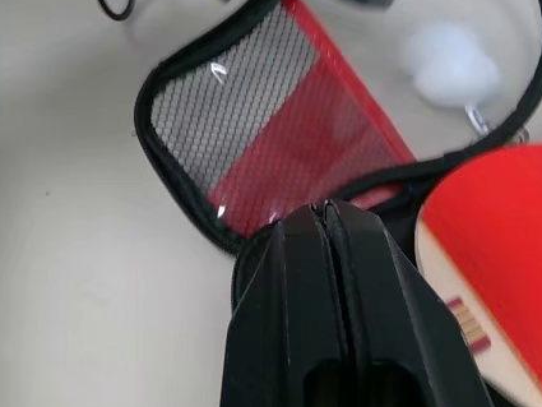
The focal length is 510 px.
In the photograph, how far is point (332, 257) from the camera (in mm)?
75

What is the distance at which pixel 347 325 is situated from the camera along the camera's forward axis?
0.065 meters

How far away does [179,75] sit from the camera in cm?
23.7

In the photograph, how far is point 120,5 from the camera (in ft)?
1.123

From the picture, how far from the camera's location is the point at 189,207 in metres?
0.241

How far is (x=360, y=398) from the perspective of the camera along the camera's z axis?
6.3cm

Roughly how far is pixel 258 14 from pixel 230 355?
7.68 inches

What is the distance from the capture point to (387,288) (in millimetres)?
68

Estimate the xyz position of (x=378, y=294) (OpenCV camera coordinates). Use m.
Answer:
(0.014, 0.012, 0.067)

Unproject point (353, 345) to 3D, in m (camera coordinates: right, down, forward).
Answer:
(0.010, 0.017, 0.062)

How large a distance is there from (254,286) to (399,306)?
21mm

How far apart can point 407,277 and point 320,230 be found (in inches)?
0.63

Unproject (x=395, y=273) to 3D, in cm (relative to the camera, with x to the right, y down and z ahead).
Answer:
(1.7, 1.0, 7.0)

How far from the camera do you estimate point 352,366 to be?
0.203ft

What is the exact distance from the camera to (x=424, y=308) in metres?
0.068
